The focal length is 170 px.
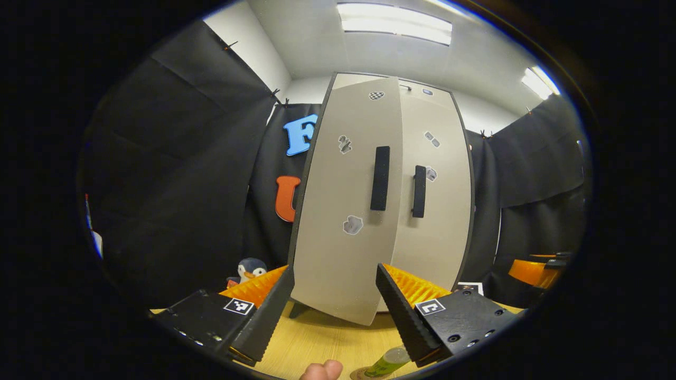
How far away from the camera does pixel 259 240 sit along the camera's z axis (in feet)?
2.740

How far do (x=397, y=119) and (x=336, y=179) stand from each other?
0.730ft

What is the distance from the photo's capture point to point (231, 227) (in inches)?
28.74

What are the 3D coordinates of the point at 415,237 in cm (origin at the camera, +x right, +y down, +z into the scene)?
(18.9, 12.6, 36.7)

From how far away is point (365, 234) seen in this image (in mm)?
326

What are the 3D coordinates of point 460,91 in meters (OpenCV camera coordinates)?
(1.696, -1.577, 1.429)

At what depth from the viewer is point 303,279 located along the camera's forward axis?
365 millimetres

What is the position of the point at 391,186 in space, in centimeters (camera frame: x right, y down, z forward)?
(10.6, -1.4, 32.2)

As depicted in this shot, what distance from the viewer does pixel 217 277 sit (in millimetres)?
581

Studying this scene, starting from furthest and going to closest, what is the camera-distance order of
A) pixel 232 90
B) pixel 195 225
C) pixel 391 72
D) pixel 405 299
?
pixel 391 72 > pixel 232 90 > pixel 195 225 > pixel 405 299

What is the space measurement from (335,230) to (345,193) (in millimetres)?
95

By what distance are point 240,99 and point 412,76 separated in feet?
6.907

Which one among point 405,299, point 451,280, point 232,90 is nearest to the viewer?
point 405,299

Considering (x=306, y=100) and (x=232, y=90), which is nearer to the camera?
(x=232, y=90)

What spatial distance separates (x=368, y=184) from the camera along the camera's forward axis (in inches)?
13.72

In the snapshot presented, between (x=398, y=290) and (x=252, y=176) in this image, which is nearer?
(x=398, y=290)

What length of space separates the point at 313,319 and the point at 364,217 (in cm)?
48.1

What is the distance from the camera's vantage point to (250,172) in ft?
2.865

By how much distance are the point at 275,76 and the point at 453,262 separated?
8.104 ft

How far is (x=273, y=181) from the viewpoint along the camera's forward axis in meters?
0.943

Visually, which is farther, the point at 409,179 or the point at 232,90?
the point at 232,90

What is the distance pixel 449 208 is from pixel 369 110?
36.2 cm

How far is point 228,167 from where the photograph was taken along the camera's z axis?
720mm
